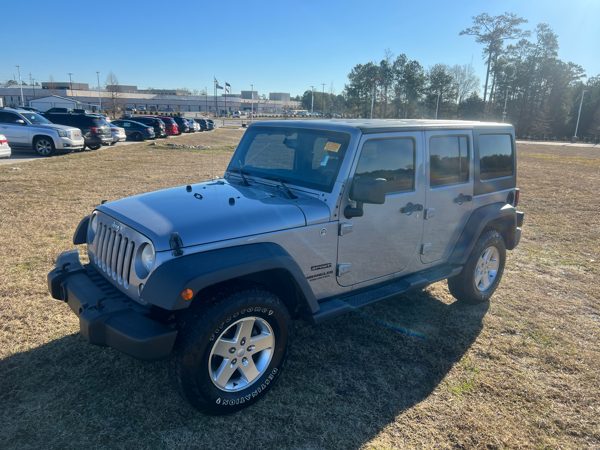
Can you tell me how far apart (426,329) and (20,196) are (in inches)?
360

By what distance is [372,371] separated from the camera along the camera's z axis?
3.44 m

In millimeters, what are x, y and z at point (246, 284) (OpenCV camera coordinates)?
(-367, 409, 2764)

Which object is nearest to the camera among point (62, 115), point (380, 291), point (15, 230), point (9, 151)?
point (380, 291)

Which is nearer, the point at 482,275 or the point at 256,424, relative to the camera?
the point at 256,424

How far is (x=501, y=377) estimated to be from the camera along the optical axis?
11.1ft

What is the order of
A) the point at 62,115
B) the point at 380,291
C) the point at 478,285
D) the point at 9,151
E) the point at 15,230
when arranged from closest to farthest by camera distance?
the point at 380,291
the point at 478,285
the point at 15,230
the point at 9,151
the point at 62,115

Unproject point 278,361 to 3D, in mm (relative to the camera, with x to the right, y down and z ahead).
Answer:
(-161, 1019, 2977)

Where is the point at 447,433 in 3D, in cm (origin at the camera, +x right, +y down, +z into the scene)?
(103, 145, 277)

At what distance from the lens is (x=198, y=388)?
8.47 feet

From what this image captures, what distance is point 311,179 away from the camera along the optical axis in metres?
3.38

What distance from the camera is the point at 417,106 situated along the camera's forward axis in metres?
69.1

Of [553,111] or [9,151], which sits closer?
[9,151]

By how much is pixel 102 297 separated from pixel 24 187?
9233 millimetres

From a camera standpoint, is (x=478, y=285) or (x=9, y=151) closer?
(x=478, y=285)

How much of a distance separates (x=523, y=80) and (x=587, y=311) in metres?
71.9

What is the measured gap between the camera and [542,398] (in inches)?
124

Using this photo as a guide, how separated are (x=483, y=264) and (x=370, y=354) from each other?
190cm

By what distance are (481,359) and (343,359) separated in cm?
127

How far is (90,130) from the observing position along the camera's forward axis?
19.5 meters

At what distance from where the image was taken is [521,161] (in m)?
22.5

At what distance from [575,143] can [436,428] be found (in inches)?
2269

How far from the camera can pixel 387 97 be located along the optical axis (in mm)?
70188
